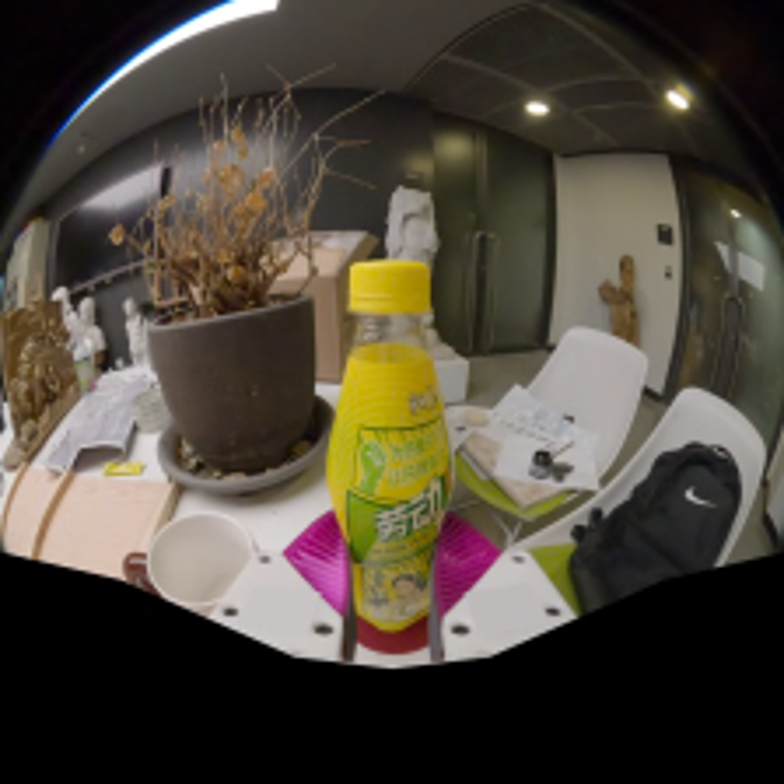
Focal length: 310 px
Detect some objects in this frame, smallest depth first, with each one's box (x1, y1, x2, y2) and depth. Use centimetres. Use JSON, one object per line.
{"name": "white mug", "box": [122, 511, 259, 616], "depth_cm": 16.9}
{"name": "dark plant pot", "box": [147, 298, 315, 472], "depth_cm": 28.8}
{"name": "plant saucer", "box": [158, 396, 332, 497], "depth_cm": 42.0}
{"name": "cardboard box", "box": [273, 231, 378, 382], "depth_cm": 57.1}
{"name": "white chair", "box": [458, 326, 648, 542], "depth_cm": 85.4}
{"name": "beige notebook", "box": [462, 434, 564, 511], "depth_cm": 85.6}
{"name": "white paper sheet", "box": [483, 385, 598, 490], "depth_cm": 95.7}
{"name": "white statue", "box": [385, 186, 438, 266], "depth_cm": 181.4}
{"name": "brown wooden sculpture", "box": [598, 256, 640, 346], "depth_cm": 219.8}

